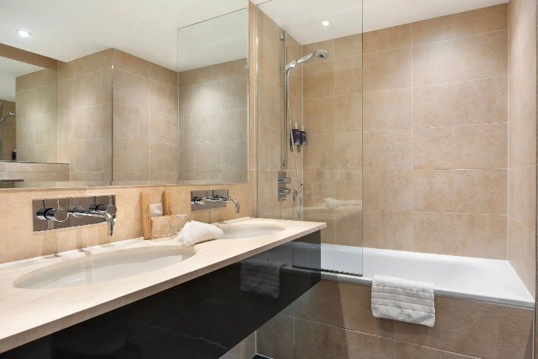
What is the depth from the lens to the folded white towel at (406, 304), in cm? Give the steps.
Edge pixels: (371, 295), (434, 306)
Real size parallel to the image plane ≈ 36.1 cm
Size in pixels = √((434 - 371)² + (306 - 295)²) = 64 px
Focal length ≈ 320 px
Depth = focal length × real size / size in pixels = 320 × 36.1 / 64 = 180.5 cm
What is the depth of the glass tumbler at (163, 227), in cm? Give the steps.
Edge pixels: (161, 216), (161, 237)
Real size parallel to the image plane ≈ 9.6 cm
Size in pixels = 237 - 216 = 21 px
Depth = focal length × real size / size in pixels = 320 × 9.6 / 21 = 146.3 cm
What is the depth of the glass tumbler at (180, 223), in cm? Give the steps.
Edge pixels: (176, 214), (176, 233)
Real size parallel to the image plane ≈ 9.1 cm
Size in pixels = 233 - 214 = 19 px
Depth = focal length × real size / size in pixels = 320 × 9.1 / 19 = 153.3 cm
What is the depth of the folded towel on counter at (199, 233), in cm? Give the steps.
Edge pixels: (175, 239), (219, 227)
Real size parallel to the image plane ≈ 19.6 cm
Size in pixels = √((219 - 175)² + (239 - 227)²) = 46 px
Depth = focal length × real size / size in pixels = 320 × 19.6 / 46 = 136.3 cm
